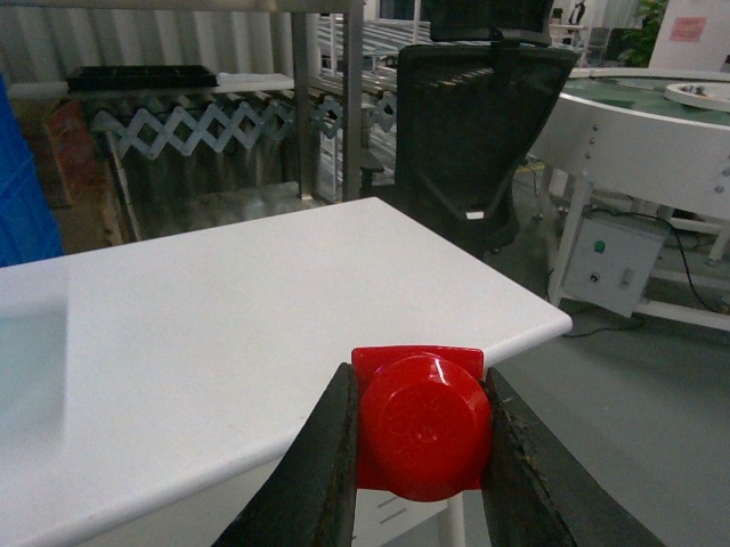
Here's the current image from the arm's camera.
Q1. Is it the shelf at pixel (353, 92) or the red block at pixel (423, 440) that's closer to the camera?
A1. It looks like the red block is nearer.

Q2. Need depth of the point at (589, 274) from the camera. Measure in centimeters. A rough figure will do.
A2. 167 cm or so.

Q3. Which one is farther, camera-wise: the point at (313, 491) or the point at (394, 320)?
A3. The point at (394, 320) is the farther one.

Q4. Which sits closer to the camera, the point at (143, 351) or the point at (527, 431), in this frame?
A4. The point at (527, 431), I think.

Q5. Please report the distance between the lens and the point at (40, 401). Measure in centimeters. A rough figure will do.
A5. About 44 cm from the camera.

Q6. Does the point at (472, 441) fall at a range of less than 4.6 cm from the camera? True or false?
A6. False.

